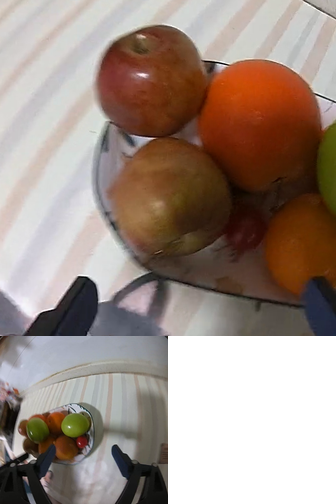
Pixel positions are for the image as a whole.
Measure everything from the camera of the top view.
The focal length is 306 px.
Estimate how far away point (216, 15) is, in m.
0.257
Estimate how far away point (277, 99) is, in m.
0.152
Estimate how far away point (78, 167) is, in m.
0.209
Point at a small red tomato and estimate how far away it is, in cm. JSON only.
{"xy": [245, 229], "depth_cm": 18.9}
